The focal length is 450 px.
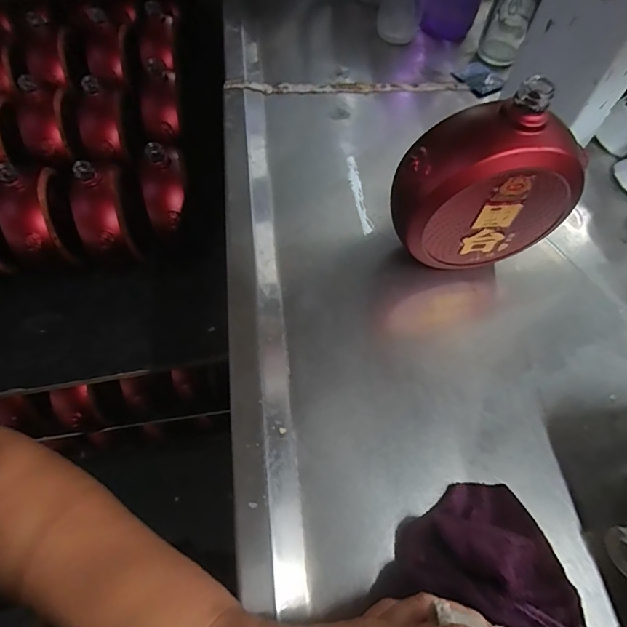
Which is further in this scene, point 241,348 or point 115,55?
point 115,55

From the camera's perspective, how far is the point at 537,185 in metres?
0.326

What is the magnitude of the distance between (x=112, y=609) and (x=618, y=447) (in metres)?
0.351

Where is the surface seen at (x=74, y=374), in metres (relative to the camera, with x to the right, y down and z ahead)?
(-0.304, 0.078, 0.577)

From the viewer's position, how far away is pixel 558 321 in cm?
39.2

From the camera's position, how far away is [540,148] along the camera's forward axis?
30.3 centimetres

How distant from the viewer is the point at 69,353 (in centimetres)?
59.0

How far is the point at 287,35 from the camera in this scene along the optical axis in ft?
1.936

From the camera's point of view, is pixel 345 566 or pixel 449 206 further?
pixel 449 206

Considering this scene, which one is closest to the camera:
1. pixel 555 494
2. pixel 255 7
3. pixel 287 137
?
pixel 555 494

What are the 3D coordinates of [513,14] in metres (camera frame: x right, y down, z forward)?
(0.249, -0.371, 0.562)

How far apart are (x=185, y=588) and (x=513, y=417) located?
25.3cm

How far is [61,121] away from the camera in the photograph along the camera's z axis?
65.8cm

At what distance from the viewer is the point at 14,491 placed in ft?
0.864

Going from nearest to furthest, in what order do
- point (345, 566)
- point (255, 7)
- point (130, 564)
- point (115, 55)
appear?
1. point (130, 564)
2. point (345, 566)
3. point (255, 7)
4. point (115, 55)

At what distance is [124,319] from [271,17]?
44.4 cm

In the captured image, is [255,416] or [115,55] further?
[115,55]

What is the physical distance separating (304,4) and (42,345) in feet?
1.913

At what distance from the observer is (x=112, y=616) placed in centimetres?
22.4

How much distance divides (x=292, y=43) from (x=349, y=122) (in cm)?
16.1

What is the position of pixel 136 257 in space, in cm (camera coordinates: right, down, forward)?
(-23.9, -7.6, 61.0)

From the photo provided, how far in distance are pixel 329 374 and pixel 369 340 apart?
48 millimetres

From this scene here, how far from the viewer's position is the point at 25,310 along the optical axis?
609 mm
